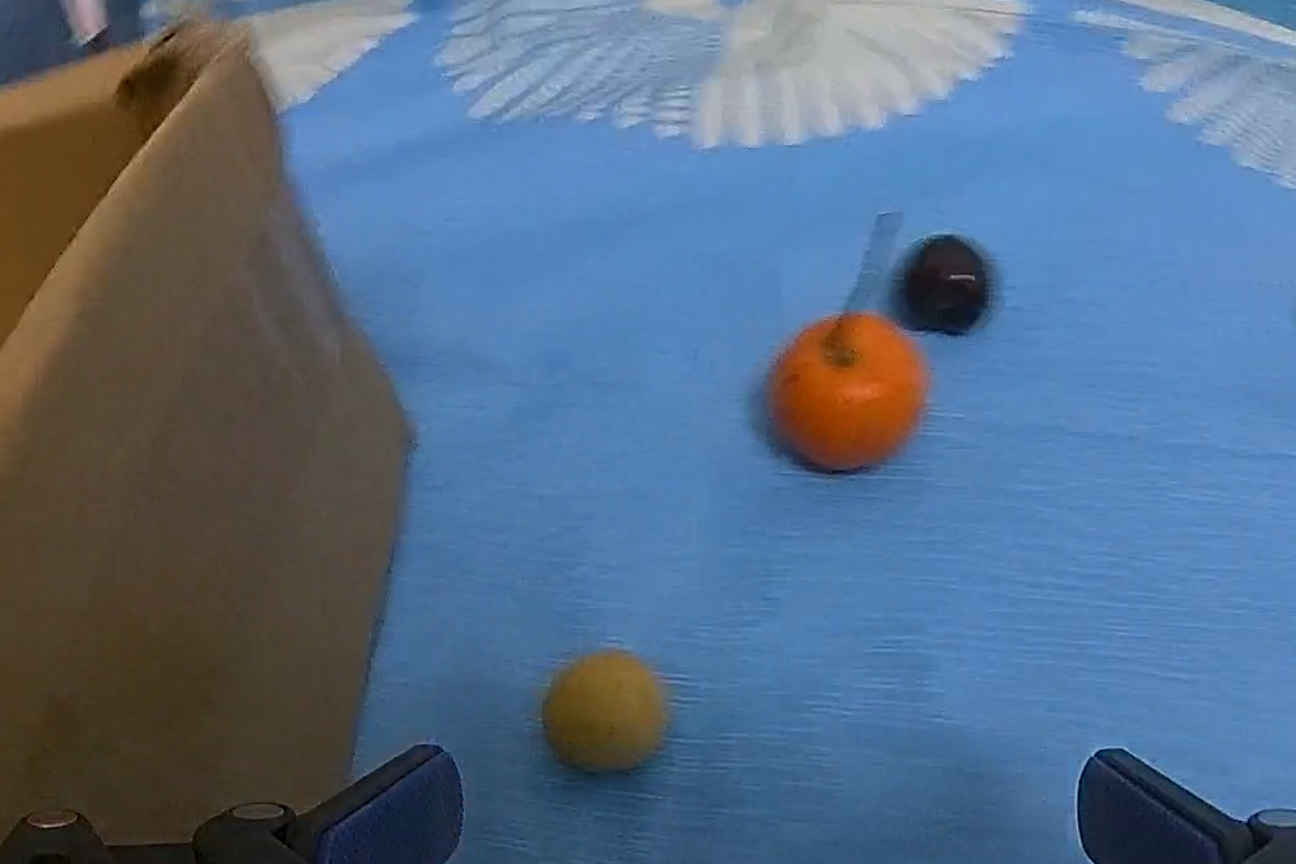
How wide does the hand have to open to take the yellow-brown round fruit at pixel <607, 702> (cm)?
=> 2.7 cm
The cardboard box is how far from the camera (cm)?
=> 11.5 cm
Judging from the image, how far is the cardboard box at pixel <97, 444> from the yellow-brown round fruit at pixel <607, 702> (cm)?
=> 11.3 cm
